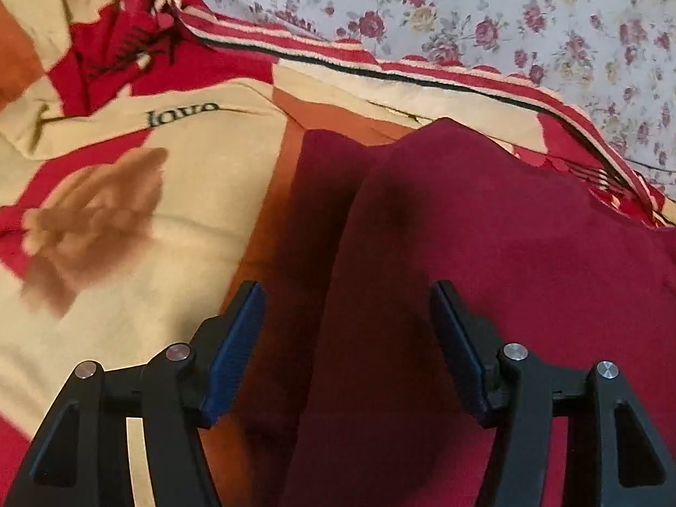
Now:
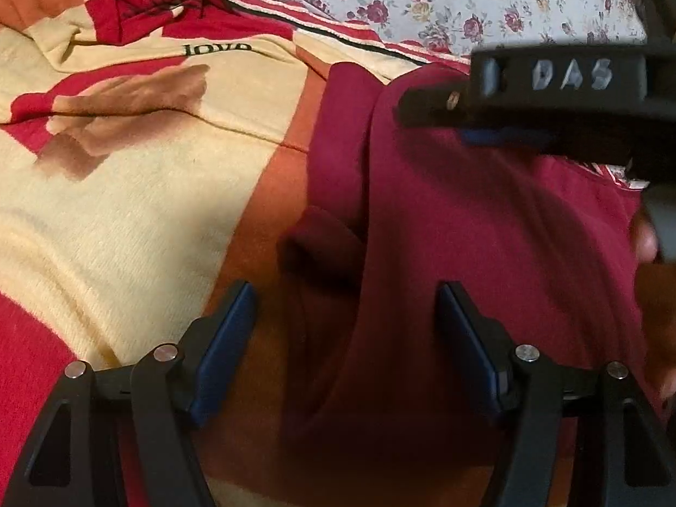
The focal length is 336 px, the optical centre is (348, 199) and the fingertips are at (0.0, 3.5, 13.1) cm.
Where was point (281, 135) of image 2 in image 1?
[246, 243]
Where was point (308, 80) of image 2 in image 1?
[286, 140]
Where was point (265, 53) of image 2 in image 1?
[236, 109]
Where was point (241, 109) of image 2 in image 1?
[201, 211]
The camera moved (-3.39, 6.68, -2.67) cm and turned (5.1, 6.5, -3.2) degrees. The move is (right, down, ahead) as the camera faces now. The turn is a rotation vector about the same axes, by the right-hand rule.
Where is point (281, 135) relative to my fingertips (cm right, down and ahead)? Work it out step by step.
Same point in image 1: (246, 243)
Lens distortion: small
Corrected for the turn = (246, 243) rotated by (-5.1, -6.5, 3.2) degrees = (197, 269)
Parallax in y = 269 − 135 = 134 px
Pixels from centre = 269 − 199 = 70 px
Depth = (focal length × move down − pixels from centre × move ahead) ÷ parallax = (336 × 6.68 − 70 × (-2.67)) ÷ 134 = (2244.48 − (-186.9)) ÷ 134 = 2431.38 ÷ 134 = 18.1 cm
Right of the camera ≈ -3.7 cm
Down from the camera ≈ -3.6 cm
Offset = (right, down, depth) − fingertips = (-3.7, -3.6, 18.1) − (0.0, 3.5, 13.1) = (-3.7, -7.1, 5.0) cm
Between the fingers? no
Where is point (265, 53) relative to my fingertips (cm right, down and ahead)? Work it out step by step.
Same point in image 1: (236, 109)
Lens distortion: too large to triangulate
Estimated depth ≈ 24.3 cm
Right of the camera ≈ -6.6 cm
Down from the camera ≈ -11.6 cm
Offset = (right, down, depth) − fingertips = (-6.6, -11.6, 24.3) − (0.0, 3.5, 13.1) = (-6.6, -15.1, 11.2) cm
Between the fingers? no
